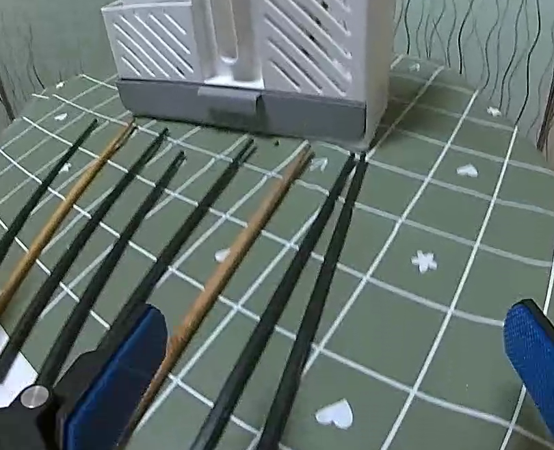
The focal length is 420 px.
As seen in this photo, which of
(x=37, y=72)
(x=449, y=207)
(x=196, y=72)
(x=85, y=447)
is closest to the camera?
(x=85, y=447)

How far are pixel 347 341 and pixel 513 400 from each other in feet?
0.277

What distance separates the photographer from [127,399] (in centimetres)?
8.9

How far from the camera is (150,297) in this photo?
22.7 cm

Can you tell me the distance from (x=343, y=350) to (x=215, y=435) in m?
0.072

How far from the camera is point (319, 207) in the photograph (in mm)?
266

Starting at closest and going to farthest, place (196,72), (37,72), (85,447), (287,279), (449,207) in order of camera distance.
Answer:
(85,447) < (287,279) < (449,207) < (196,72) < (37,72)

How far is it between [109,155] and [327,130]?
18.3 centimetres

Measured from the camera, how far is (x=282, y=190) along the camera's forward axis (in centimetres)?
27.4

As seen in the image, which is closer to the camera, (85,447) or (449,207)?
(85,447)

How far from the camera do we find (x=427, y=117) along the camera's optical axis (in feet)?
1.110

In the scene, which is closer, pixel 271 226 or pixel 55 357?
pixel 55 357

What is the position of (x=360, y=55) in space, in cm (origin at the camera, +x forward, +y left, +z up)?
(25.6, -5.3, 11.1)

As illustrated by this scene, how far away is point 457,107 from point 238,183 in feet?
0.693

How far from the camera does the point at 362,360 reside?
0.615 ft

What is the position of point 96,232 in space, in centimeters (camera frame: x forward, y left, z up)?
(26.9, 12.4, -0.7)

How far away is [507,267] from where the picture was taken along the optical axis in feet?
0.689

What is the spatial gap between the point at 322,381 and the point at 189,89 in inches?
10.01

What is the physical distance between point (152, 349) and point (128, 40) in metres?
0.310

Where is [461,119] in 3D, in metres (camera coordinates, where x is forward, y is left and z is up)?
(0.333, -0.159, 0.091)

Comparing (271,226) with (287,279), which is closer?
(287,279)

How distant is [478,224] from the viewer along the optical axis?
0.785 feet

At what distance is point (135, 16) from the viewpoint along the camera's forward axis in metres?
0.308
